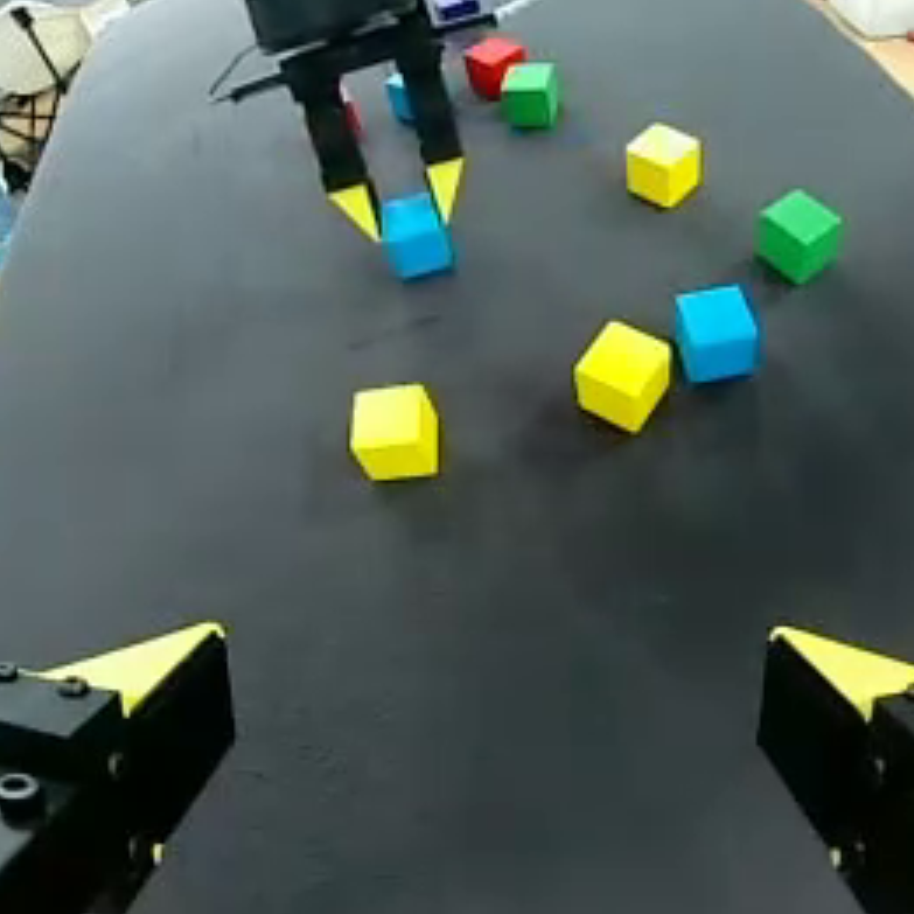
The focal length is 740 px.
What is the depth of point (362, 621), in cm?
29.1
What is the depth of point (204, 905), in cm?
22.4
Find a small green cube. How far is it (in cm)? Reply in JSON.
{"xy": [796, 239], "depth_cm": 33.0}
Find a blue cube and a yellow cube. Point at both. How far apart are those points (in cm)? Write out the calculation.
Blue cube: at (719, 337), depth ~ 30.5 cm
Yellow cube: at (625, 362), depth ~ 30.6 cm
Gap across the image ~ 4.3 cm
Depth gap = 30.6 - 30.5 = 0.1 cm
Distance = sqrt(gap across the image**2 + depth gap**2) = sqrt(4.3**2 + 0.1**2) = 4.3 cm
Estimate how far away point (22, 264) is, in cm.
49.8
